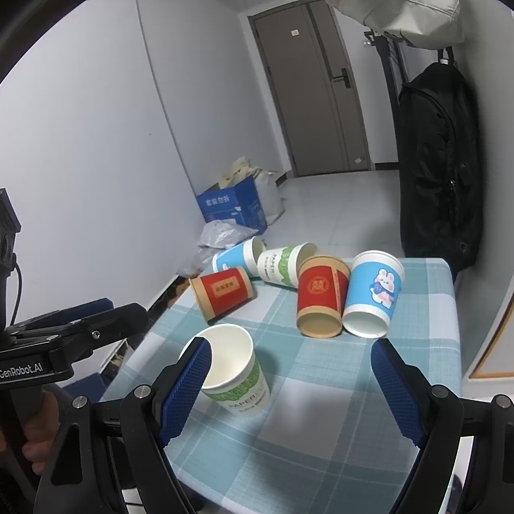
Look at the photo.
1. Is the red cup at (221, 291)'s width bigger than 0.1 meters? Write 1 for yes and 0 for no.
0
2. What is the real-world size of the red cup at (221, 291) at its longest (m)?
Probably 0.079 meters.
3. Which is closest to the camera between the red cup at (221, 291) and the blue box at (237, 202)?
Should be the red cup.
4. Give the 3D distance separating the red cup at (221, 291) and the white cup at (234, 380). (in m)
0.170 meters or so.
5. What's the camera depth reading for the white cup at (234, 380) (m)?
0.163 meters from the camera.
6. From this vantage point, how far off is the black backpack at (439, 138) (m)?
Depth: 0.274 meters.
